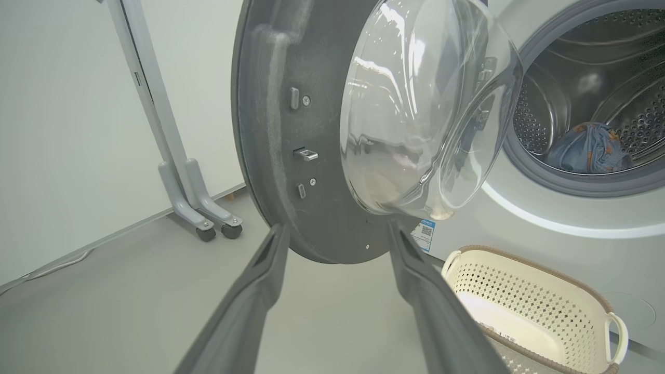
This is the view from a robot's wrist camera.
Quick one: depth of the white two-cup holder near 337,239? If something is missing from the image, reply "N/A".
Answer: N/A
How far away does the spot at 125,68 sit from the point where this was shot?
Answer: That's 67.8 centimeters.
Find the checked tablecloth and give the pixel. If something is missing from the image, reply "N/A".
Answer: N/A
